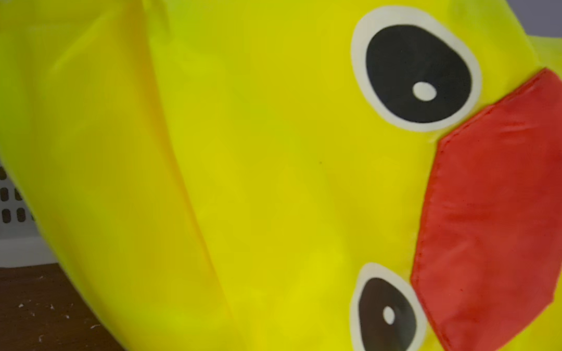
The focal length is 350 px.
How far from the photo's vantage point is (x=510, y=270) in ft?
0.533

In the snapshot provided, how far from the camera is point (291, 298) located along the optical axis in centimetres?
11.4

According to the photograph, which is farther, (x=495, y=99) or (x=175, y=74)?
(x=495, y=99)

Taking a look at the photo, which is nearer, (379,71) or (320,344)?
(320,344)

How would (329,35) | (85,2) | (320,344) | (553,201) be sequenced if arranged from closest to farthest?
(85,2) < (320,344) < (329,35) < (553,201)

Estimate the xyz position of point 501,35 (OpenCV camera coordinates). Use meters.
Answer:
(0.096, -0.057, 0.180)

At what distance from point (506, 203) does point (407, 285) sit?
0.058 metres

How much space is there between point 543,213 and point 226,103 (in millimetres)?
149

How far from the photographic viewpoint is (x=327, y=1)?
0.471 ft

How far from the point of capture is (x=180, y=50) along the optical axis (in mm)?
97

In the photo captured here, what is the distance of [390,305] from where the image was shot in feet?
0.464

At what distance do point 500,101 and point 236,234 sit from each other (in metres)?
0.139

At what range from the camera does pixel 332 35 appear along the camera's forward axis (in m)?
0.144

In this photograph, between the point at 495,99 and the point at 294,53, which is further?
the point at 495,99

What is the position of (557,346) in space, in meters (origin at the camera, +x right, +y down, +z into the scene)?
(0.124, 0.073, 0.169)

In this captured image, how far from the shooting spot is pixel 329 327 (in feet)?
0.399

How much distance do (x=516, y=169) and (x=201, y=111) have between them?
0.472 ft

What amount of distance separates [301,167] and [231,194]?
0.032m

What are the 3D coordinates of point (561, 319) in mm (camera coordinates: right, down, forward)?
(126, 62, 171)

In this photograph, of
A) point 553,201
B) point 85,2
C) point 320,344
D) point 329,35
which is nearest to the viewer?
point 85,2

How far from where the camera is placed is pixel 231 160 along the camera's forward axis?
4.10 inches

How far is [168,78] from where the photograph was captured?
92 millimetres

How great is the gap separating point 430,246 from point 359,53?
8.0 centimetres
